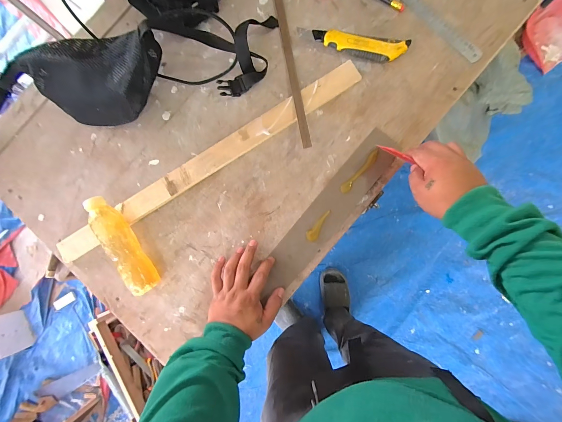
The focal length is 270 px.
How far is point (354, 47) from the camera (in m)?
0.470
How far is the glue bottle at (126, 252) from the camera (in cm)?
46.7
